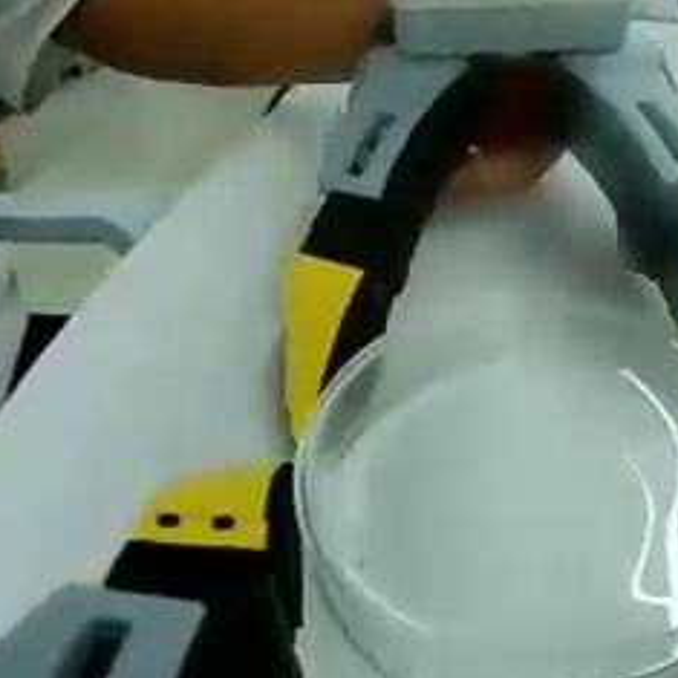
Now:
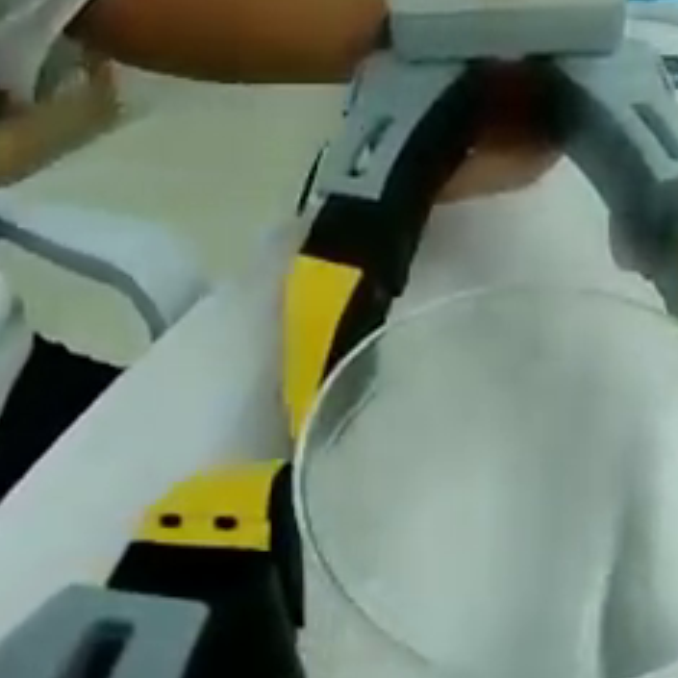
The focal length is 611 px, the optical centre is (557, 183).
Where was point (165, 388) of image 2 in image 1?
[215, 200]
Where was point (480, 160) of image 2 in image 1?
moved
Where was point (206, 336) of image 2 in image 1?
[234, 173]
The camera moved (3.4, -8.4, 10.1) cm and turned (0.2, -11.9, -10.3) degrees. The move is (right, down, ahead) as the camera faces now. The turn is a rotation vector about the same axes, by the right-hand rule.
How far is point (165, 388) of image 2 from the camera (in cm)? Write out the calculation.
In image 1: (215, 200)
Lens distortion: too large to triangulate
Depth: about 16.8 cm
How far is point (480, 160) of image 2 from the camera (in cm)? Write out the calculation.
In image 1: it moved, so can't triangulate
Depth: about 22.0 cm
